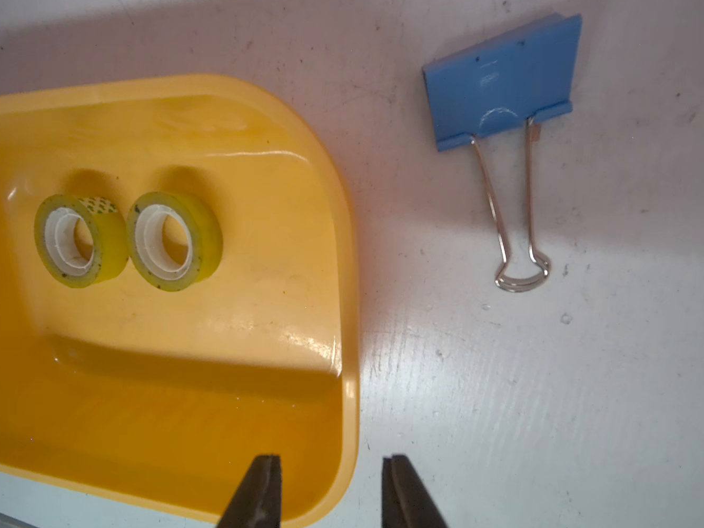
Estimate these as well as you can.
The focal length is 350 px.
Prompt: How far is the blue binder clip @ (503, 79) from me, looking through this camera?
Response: 13.4 cm

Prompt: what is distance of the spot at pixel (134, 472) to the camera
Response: 17.5 cm

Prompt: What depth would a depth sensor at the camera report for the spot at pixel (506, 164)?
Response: 15.5 cm

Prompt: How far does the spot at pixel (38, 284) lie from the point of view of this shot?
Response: 22.4 cm

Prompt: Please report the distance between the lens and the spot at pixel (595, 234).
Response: 15.4 cm

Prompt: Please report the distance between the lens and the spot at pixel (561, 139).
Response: 14.9 cm

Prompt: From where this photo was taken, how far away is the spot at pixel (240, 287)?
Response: 19.3 cm

